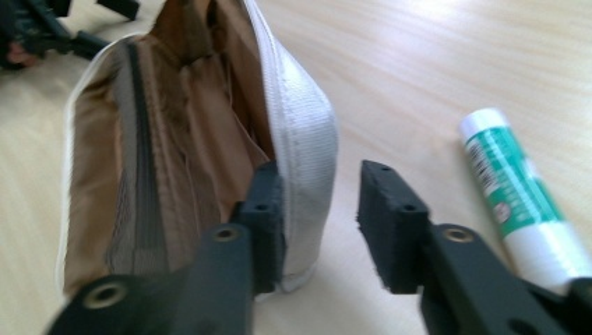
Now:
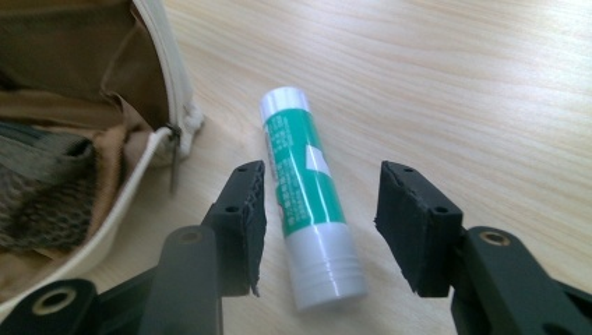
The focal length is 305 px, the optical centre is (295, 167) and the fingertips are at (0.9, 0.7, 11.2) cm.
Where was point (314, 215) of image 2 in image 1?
[542, 214]
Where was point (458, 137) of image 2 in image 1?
out of view
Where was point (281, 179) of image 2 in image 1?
[503, 183]
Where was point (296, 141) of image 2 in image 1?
[512, 153]
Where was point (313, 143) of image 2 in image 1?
[526, 156]
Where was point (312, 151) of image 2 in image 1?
[529, 162]
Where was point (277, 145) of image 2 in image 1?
[492, 156]
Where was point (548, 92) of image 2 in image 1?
out of view
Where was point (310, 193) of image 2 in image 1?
[534, 195]
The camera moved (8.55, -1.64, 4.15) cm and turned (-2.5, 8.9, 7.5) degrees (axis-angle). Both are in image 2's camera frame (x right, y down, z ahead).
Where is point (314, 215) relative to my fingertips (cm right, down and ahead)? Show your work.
Same point in image 1: (542, 214)
Lens distortion: small
Corrected for the turn = (542, 214) rotated by (2.5, -8.9, -7.5) degrees = (474, 170)
Disparity in x = 474 - 314 = 160 px
Pixels from centre = 474 - 295 = 179 px
Depth = (focal length * move right - pixels from centre * move ahead) / disparity = (305 * 8.55 - 179 * 4.15) / 160 = (2607.75 - 742.85) / 160 = 1864.9 / 160 = 11.7 cm
Right of the camera = (x - centre x) * depth / focal length = (314 - 295) * 11.7 / 305 = 0.7 cm
Down from the camera = (y - centre y) * depth / focal length = (215 - 167) * 11.7 / 305 = 1.8 cm
From the fingertips = (right, down, depth) - fingertips = (0.7, 1.8, 11.7) - (0.9, 0.7, 11.2) = (-0.2, 1.1, 0.5) cm
Between the fingers? maybe
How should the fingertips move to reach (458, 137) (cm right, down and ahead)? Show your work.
Same point in image 1: out of view, so can't triangulate
Depth ≈ 15.8 cm
Right of the camera = (x - centre x) * depth / focal length = (458 - 295) * 15.8 / 305 = 8.4 cm
Down from the camera = (y - centre y) * depth / focal length = (137 - 167) * 15.8 / 305 = -1.6 cm
From the fingertips = (right, down, depth) - fingertips = (8.4, -1.6, 15.8) - (0.9, 0.7, 11.2) = (7.5, -2.3, 4.6) cm
Between the fingers? no
